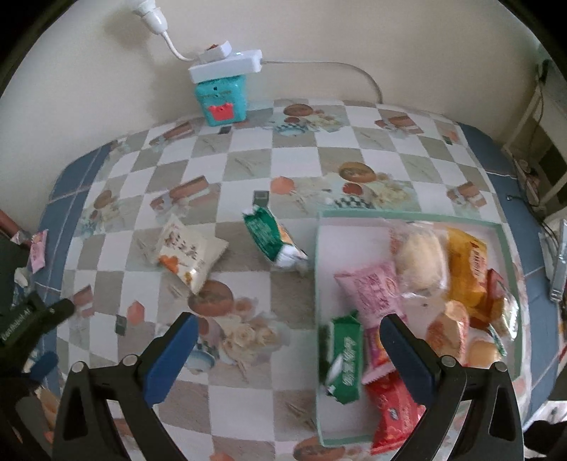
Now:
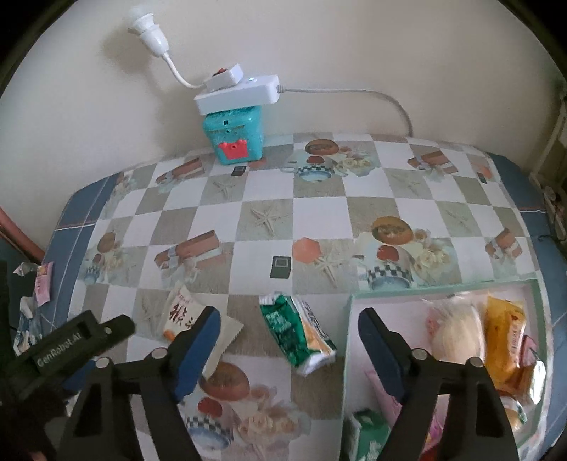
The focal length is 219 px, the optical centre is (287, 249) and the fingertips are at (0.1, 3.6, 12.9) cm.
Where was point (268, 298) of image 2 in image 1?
[249, 209]
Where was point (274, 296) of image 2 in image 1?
[254, 208]
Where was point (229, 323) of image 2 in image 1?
[216, 242]
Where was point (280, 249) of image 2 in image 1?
[260, 185]
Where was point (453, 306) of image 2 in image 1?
[412, 228]
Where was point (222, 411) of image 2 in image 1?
[208, 328]
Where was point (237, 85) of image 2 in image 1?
[226, 58]
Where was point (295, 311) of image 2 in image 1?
[271, 216]
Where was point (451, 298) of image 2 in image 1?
[411, 224]
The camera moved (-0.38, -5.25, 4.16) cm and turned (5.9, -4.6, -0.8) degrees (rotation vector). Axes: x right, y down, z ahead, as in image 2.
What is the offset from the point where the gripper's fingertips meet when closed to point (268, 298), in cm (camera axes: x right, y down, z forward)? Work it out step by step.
Match in image 1: (249, 209)
Lens distortion: small
With the camera's turn undone = (249, 209) rotated by (-5.9, 4.6, 0.8) degrees = (268, 232)
Disparity in y = 232 - 298 = -66 px
Pixels from centre = 232 - 249 = -17 px
Depth = (focal length * move down - pixels from centre * move ahead) / disparity = (219 * (-5.25) - (-17) * 4.16) / (-66) = (-1149.75 - (-70.72)) / (-66) = -1079.03 / (-66) = 16.3 cm
Right of the camera = (x - centre x) * depth / focal length = (268 - 287) * 16.3 / 219 = -1.4 cm
Down from the camera = (y - centre y) * depth / focal length = (298 - 249) * 16.3 / 219 = 3.6 cm
Offset = (right, down, depth) - fingertips = (-1.4, 3.6, 16.3) - (0.1, 3.6, 12.9) = (-1.5, 0.0, 3.4) cm
Would the fingertips close on that exact spot? no
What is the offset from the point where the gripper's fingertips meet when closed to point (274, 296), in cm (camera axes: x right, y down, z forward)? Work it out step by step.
Match in image 1: (254, 208)
Lens distortion: small
With the camera's turn undone = (254, 208) rotated by (-5.9, 4.6, 0.8) degrees = (273, 231)
Disparity in y = 231 - 296 = -65 px
Pixels from centre = 231 - 249 = -18 px
Depth = (focal length * move down - pixels from centre * move ahead) / disparity = (219 * (-5.25) - (-18) * 4.16) / (-65) = (-1149.75 - (-74.88)) / (-65) = -1074.87 / (-65) = 16.5 cm
Right of the camera = (x - centre x) * depth / focal length = (274 - 287) * 16.5 / 219 = -1.0 cm
Down from the camera = (y - centre y) * depth / focal length = (296 - 249) * 16.5 / 219 = 3.5 cm
Offset = (right, down, depth) - fingertips = (-1.0, 3.5, 16.5) - (0.1, 3.6, 12.9) = (-1.1, -0.1, 3.6) cm
Would the fingertips close on that exact spot? no
